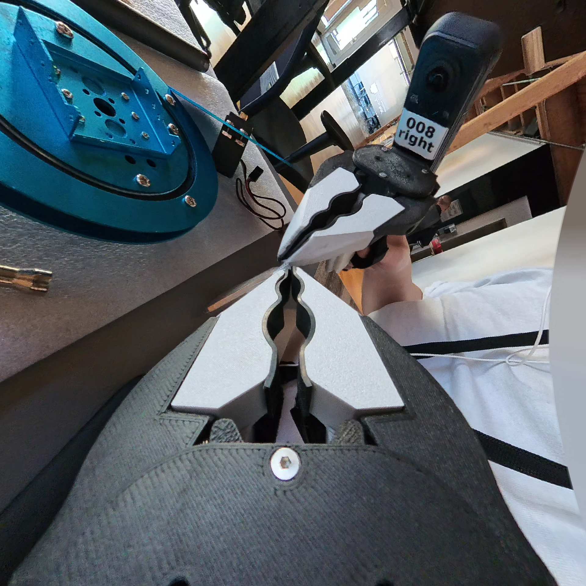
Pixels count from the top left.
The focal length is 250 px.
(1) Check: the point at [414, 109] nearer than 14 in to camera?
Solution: Yep.
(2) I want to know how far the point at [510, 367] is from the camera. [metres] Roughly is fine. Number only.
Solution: 0.19
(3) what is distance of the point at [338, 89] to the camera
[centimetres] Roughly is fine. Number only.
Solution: 463
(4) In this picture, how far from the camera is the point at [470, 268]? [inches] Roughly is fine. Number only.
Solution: 118
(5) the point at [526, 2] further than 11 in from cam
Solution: Yep.
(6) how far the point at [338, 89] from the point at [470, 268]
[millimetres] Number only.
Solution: 4103
